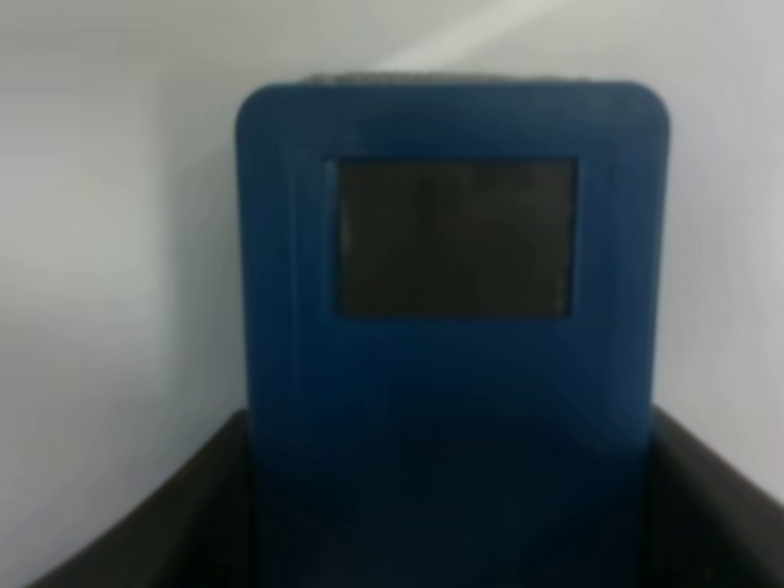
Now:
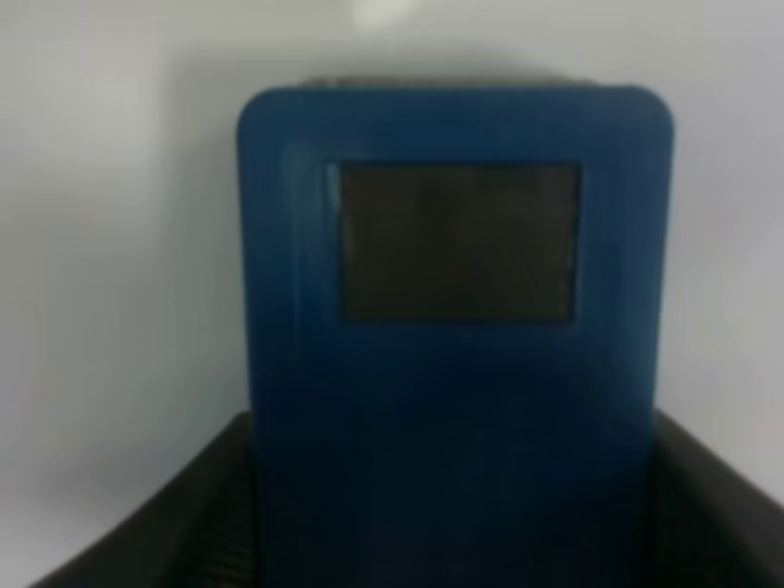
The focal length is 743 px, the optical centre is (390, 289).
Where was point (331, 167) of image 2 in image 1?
moved
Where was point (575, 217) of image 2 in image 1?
moved
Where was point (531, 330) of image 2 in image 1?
moved
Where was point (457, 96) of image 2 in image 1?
moved
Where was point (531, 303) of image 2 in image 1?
moved
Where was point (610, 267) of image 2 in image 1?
moved
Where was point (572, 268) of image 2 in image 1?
moved
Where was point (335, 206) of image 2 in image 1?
moved
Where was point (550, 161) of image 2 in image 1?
moved
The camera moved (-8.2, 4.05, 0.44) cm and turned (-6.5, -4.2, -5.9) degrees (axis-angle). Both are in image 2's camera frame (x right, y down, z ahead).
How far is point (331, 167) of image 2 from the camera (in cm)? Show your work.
Same point in image 1: it moved, so can't triangulate
Depth: about 9.2 cm
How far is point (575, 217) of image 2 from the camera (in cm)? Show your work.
Same point in image 1: it moved, so can't triangulate
Depth: about 9.3 cm
